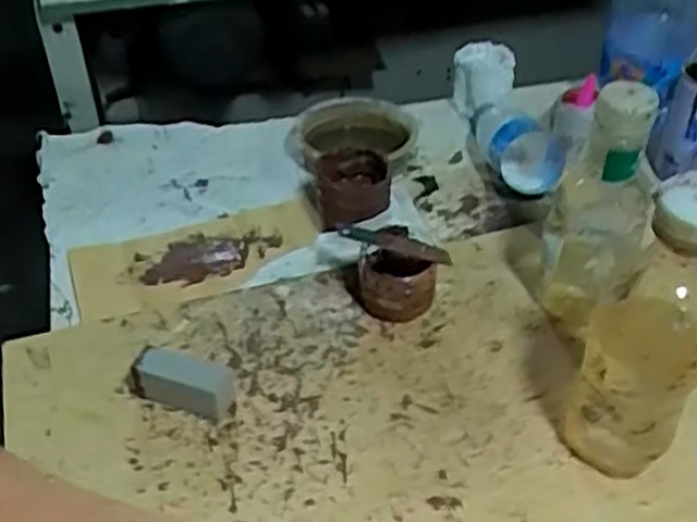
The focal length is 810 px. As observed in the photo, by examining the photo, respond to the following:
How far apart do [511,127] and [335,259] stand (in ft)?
0.73

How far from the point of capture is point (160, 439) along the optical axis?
0.58m

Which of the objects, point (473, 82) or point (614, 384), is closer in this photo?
point (614, 384)

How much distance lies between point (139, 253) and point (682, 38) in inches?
23.06

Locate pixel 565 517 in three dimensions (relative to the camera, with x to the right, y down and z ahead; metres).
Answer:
(0.142, 0.168, 0.525)

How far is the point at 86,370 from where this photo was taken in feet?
2.00

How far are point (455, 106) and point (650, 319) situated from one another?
48.6cm

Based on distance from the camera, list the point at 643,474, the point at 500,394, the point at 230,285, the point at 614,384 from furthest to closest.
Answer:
the point at 230,285, the point at 500,394, the point at 643,474, the point at 614,384

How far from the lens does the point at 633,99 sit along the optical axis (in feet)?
1.76

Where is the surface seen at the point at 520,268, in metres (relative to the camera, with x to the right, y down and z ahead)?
(0.150, 0.006, 0.702)

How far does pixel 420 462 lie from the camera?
0.56 metres

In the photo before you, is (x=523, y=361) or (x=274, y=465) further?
(x=523, y=361)

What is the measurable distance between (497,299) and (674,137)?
278 mm

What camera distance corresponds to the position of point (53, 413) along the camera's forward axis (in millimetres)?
580

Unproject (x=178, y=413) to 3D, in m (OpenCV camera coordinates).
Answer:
(-0.123, 0.111, 0.590)

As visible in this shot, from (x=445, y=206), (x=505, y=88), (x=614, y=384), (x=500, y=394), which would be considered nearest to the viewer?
(x=614, y=384)

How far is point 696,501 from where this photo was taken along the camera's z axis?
538 millimetres

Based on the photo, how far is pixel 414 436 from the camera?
57.3 centimetres

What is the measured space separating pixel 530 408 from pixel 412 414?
8.9 cm

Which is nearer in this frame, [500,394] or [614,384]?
[614,384]

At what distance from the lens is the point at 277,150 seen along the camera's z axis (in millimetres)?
835

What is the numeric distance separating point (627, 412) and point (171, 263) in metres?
0.41

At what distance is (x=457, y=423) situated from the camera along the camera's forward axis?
0.58 meters
